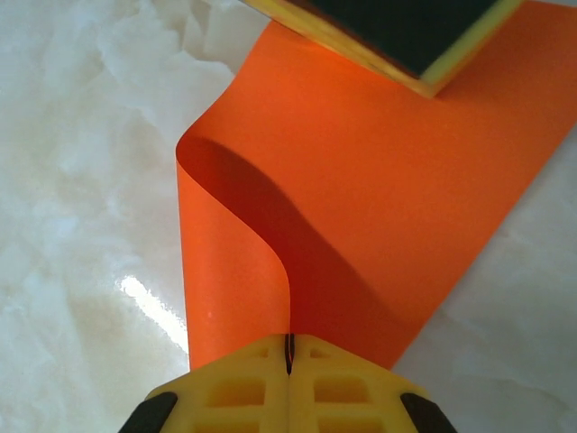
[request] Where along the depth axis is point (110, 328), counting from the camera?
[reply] 12.8 centimeters.
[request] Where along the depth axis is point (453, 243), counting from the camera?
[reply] 10.3 centimeters.
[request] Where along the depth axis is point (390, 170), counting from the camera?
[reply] 10.8 centimeters.
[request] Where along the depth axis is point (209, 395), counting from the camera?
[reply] 6.6 centimeters.
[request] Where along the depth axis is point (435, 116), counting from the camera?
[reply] 10.7 centimeters.
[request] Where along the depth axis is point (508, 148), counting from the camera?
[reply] 10.3 centimeters.
